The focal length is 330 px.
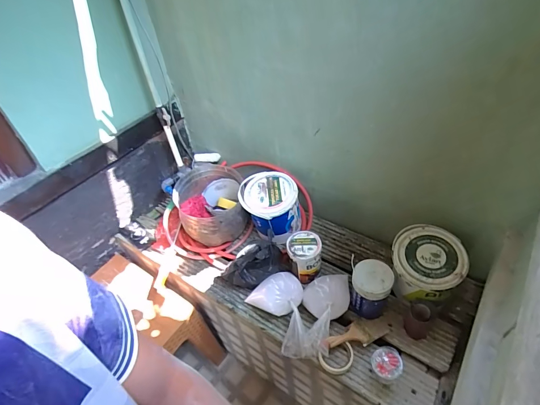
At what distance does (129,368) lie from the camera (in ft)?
1.074

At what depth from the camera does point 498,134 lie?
765mm

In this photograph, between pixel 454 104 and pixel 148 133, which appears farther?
pixel 148 133

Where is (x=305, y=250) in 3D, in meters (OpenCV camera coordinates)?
(0.109, 0.149, 1.028)

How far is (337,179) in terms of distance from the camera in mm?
1195

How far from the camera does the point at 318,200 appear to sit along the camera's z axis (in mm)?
1242

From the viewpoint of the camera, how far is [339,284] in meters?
1.013

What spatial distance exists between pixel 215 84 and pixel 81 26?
0.455 meters

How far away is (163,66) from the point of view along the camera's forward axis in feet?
3.926

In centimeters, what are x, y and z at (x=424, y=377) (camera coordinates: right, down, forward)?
(41.5, 47.0, 89.9)

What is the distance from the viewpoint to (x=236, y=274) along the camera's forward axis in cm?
107.3

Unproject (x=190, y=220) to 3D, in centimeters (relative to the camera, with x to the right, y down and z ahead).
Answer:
(-26.9, 6.2, 113.2)

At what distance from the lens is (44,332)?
247 mm

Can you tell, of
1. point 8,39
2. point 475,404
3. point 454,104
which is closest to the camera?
point 475,404

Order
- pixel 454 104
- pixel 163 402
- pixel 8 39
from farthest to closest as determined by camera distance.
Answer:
pixel 8 39, pixel 454 104, pixel 163 402

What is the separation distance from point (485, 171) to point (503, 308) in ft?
1.082

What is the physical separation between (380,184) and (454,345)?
51.1 cm

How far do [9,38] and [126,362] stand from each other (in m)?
1.151

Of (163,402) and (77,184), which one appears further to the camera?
(77,184)

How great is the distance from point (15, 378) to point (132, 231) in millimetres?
1137

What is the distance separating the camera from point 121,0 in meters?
1.023

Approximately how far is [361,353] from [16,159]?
1.129 m
